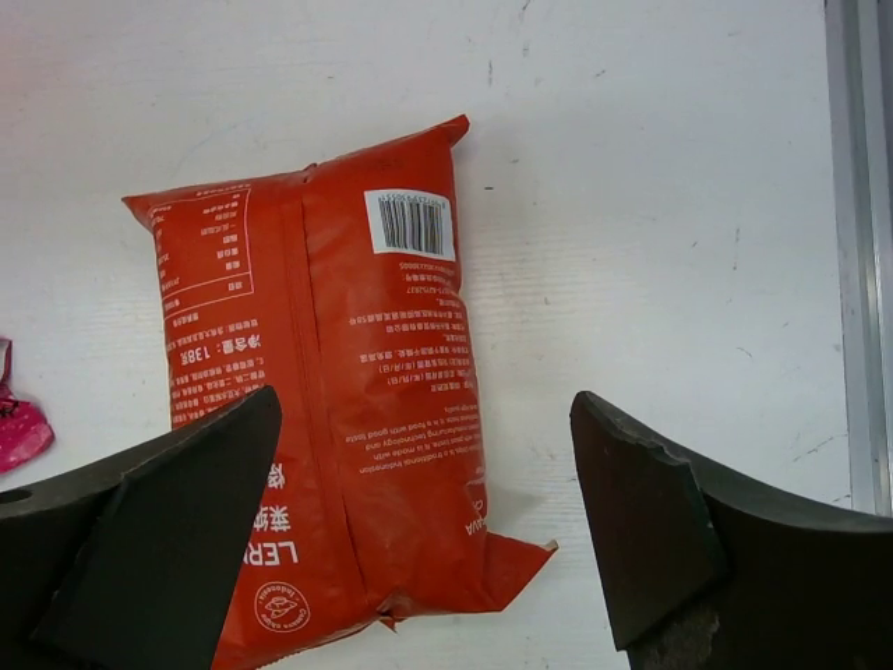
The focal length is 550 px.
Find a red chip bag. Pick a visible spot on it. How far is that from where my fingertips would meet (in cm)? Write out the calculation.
Where the fingertips would meet: at (423, 404), depth ≈ 14.9 cm
Red chip bag: at (311, 279), depth ≈ 23.6 cm
Forward = object depth − fingertip depth = 23.6 − 14.9 = 8.7 cm
Right of the fingertips ≈ -5.2 cm
Down from the fingertips ≈ -4.4 cm
Distance = √(forward² + right² + down²) = √(8.7² + (-5.2)² + (-4.4)²) = 11.0 cm
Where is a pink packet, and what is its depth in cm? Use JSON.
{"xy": [25, 433], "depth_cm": 33.7}
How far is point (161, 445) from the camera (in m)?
0.100
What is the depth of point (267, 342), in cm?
23.4
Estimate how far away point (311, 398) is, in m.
0.228
